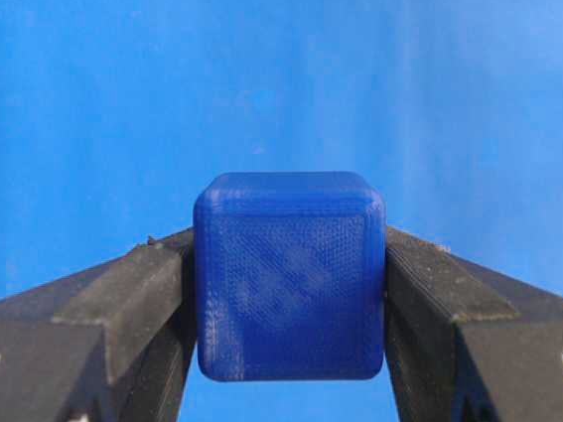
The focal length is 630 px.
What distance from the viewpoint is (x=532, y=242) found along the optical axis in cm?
37.9

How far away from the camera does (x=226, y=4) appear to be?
35.5cm

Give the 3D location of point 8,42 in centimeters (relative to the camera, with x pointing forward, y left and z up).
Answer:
(34.6, 15.0, 9.3)

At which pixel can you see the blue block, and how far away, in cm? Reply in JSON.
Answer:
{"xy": [289, 277], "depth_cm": 12.8}

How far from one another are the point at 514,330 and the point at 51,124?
0.313m

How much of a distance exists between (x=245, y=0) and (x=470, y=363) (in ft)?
1.002

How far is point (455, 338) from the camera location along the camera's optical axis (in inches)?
3.65

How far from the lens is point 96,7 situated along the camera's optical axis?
13.74 inches

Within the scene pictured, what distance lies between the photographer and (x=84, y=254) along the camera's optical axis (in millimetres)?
356

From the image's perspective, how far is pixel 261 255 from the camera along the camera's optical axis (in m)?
0.127

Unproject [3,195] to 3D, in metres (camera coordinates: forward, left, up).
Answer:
(0.350, 0.154, 0.009)

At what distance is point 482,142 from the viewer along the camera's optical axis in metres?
0.372

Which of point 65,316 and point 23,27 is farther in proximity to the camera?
point 23,27

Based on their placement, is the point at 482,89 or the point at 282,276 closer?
the point at 282,276

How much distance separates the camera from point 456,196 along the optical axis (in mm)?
373

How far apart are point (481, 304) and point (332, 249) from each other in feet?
0.118

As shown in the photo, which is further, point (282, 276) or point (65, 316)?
point (282, 276)
